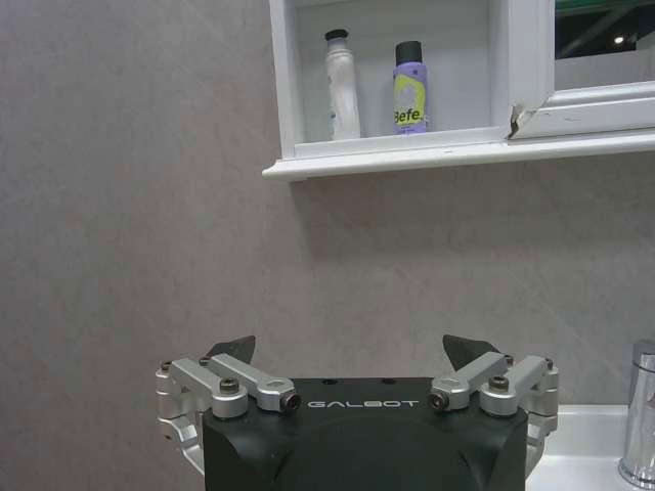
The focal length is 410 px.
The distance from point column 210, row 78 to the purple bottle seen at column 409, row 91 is 31.2 cm.
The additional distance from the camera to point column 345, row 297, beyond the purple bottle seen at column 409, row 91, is 12.2 cm.
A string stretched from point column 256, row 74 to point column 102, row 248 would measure 38.8 cm.
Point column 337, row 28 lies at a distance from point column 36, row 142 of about 53.0 cm.
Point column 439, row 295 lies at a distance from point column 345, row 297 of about 14.5 cm.
